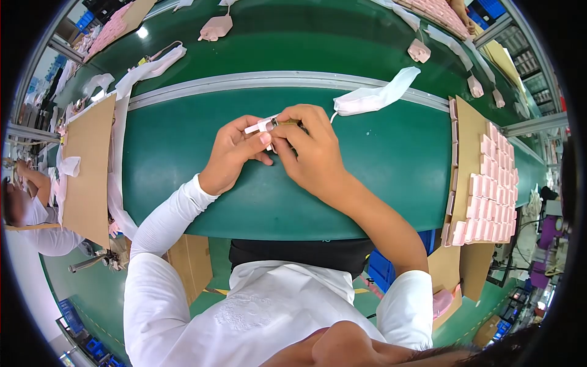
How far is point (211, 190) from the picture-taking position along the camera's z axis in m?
0.269

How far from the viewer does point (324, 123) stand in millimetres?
243

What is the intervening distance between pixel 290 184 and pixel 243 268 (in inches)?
12.08

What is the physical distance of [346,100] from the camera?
0.310 meters

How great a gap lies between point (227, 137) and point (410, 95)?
41.6 cm

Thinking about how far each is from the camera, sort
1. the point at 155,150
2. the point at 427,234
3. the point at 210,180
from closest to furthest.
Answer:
the point at 210,180, the point at 155,150, the point at 427,234

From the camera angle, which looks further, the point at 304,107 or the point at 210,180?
the point at 210,180

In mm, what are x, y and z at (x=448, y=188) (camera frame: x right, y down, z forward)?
(399, 13, 347)

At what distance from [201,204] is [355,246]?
0.409 meters

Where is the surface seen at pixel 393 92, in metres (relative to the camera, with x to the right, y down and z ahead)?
(0.210, -0.184, 0.305)

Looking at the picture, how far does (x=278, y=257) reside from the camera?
49.6 centimetres

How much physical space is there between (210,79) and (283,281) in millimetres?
472

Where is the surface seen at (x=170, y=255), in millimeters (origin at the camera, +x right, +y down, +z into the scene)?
(-523, 318, 661)

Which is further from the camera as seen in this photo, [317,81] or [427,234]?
[427,234]

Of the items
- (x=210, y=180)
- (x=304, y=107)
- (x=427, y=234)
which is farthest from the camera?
(x=427, y=234)

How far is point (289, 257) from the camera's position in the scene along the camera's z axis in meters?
0.486

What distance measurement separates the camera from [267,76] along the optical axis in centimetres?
33.8

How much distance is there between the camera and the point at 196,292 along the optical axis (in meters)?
0.816

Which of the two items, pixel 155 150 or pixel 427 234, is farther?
pixel 427 234

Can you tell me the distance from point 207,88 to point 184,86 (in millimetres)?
75

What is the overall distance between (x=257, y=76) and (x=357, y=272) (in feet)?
1.929

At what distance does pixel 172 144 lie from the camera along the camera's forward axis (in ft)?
1.090

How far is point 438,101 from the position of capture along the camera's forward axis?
0.347 m
